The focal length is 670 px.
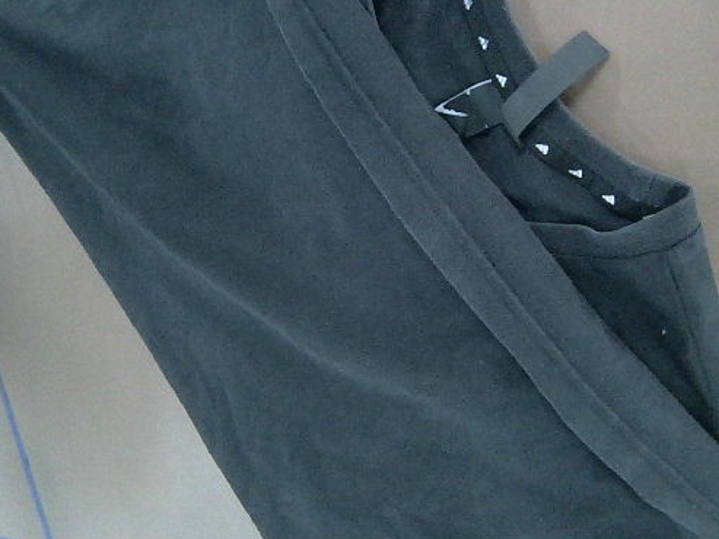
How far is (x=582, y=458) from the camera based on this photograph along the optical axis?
329 millimetres

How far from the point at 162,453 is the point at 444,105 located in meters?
0.351

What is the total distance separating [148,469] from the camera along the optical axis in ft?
1.752

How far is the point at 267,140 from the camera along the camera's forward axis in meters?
0.382

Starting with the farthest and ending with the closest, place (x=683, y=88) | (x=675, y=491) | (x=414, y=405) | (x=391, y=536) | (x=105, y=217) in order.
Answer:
(x=105, y=217) → (x=391, y=536) → (x=414, y=405) → (x=675, y=491) → (x=683, y=88)

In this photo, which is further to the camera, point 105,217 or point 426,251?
point 105,217

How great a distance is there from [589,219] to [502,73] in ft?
0.256

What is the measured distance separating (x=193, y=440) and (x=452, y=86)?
0.322m

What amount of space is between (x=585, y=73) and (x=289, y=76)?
0.154 m

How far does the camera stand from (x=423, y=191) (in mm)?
315

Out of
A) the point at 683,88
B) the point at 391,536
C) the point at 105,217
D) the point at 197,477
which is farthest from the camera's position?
the point at 197,477

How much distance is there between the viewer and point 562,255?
1.013ft

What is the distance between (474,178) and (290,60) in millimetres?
122

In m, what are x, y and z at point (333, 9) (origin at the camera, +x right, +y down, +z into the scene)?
(-0.013, -0.124, 0.320)

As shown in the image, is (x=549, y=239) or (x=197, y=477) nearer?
(x=549, y=239)

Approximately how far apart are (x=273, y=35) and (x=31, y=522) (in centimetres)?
52.9

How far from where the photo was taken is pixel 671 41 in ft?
0.891

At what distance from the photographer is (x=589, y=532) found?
13.42 inches

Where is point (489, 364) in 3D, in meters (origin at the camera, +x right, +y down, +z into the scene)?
(0.066, 0.049, 0.341)

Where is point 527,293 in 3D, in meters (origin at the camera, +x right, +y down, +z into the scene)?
(0.077, 0.011, 0.307)

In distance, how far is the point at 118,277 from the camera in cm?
46.5

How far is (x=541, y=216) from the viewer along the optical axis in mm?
313

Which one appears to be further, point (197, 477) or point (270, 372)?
point (197, 477)
